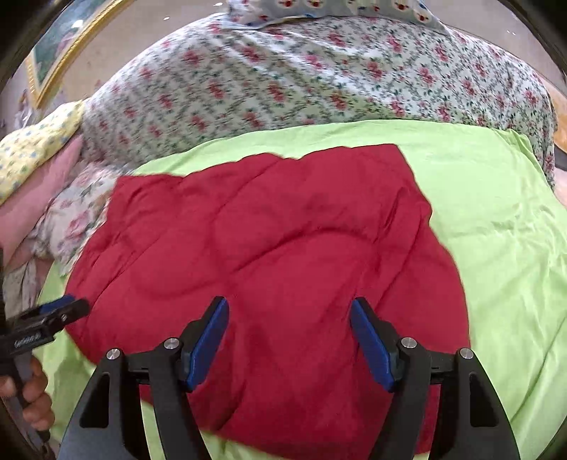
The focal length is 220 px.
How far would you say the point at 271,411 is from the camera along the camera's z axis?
9.7cm

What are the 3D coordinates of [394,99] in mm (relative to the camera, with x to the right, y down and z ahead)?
(256, -342, 396)

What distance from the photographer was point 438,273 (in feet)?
0.403

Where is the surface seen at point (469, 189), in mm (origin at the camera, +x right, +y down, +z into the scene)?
(301, -88, 259)

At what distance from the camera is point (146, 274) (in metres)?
0.173

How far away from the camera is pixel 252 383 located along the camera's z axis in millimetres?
110

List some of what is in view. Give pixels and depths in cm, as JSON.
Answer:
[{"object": "rose-print quilt", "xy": [301, 71], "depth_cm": 37.0}, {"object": "garment", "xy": [276, 262], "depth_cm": 15.2}]

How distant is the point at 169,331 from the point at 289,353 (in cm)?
8.8

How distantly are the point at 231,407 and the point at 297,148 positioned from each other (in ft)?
1.502

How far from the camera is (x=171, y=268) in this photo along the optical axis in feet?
0.556

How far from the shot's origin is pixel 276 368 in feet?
0.372

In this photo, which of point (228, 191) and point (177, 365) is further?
point (228, 191)

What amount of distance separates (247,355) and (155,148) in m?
0.648

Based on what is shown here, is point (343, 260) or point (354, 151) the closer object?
point (343, 260)

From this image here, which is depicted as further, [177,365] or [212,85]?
[212,85]

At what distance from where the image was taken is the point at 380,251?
0.150 meters

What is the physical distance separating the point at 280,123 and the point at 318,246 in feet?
1.451

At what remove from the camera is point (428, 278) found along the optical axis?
0.123 m
